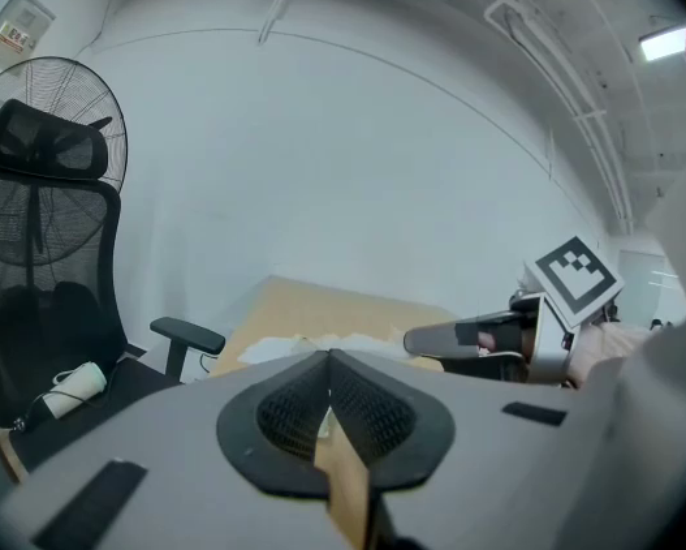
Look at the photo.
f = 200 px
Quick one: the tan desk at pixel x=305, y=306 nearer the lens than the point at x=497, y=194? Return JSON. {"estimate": true}
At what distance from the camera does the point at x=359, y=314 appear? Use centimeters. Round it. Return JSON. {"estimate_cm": 69}
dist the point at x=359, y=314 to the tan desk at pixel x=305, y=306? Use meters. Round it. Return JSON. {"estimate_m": 0.19}
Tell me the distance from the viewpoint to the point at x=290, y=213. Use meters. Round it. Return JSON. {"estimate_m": 0.86}
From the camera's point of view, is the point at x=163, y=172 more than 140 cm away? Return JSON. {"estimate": false}
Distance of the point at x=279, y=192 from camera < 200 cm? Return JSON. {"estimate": true}
